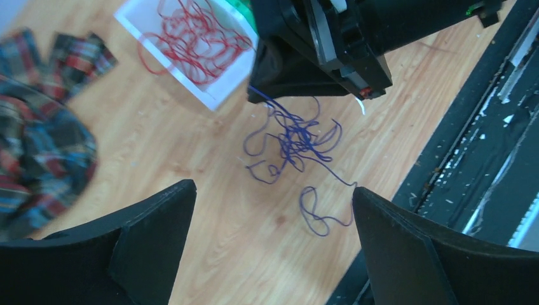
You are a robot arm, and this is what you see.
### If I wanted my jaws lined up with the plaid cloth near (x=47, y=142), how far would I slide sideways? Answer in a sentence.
My estimate is 14.0 in to the left.

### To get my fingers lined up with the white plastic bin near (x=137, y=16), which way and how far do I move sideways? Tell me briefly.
Approximately 7.8 in to the left.

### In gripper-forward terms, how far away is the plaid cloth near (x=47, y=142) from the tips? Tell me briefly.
7.8 in or so.

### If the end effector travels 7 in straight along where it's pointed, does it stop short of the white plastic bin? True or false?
True

